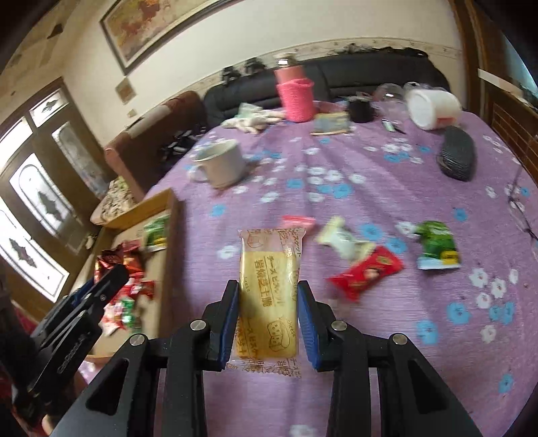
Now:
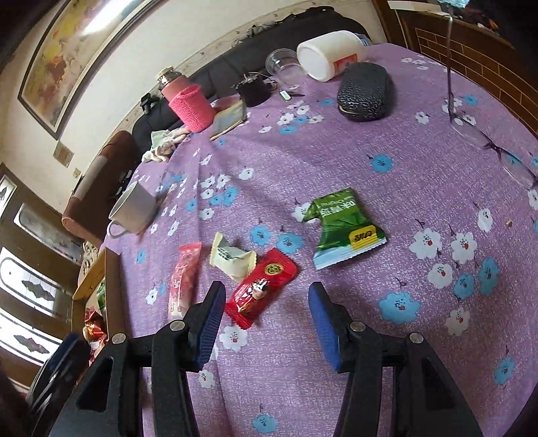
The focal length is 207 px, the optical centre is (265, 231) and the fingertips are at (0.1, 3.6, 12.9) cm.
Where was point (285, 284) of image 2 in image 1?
[390, 275]
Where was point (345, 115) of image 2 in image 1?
[441, 167]
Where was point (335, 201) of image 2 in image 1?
[438, 227]
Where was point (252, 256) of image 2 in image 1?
[367, 245]
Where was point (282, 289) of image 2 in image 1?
[386, 279]
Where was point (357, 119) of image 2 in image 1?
[448, 174]
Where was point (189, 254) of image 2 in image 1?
[299, 225]
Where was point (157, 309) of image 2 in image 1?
[232, 266]
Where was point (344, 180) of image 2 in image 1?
[434, 215]
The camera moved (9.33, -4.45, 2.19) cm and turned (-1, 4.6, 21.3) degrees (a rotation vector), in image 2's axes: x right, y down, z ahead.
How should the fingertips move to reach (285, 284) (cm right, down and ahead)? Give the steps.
In image 1: (390, 275)
Lens distortion: too large to triangulate
Estimated depth ≈ 15.5 cm
Right of the camera = (x - centre x) · depth / focal length = (285 - 265) · 15.5 / 207 = 1.5 cm
Down from the camera = (y - centre y) · depth / focal length = (284 - 231) · 15.5 / 207 = 4.0 cm
Offset = (right, down, depth) - fingertips = (1.5, 4.0, 15.5) - (0.1, 3.6, 12.9) = (1.4, 0.4, 2.6) cm
Would the fingertips close on that exact spot? no
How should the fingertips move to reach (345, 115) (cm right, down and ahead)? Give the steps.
In image 1: (441, 167)
Lens distortion: too large to triangulate
Estimated depth ≈ 20.1 cm
Right of the camera ≈ 9.4 cm
Down from the camera ≈ -13.7 cm
Offset = (right, down, depth) - fingertips = (9.4, -13.7, 20.1) - (0.1, 3.6, 12.9) = (9.3, -17.3, 7.2) cm
Would the fingertips close on that exact spot? no
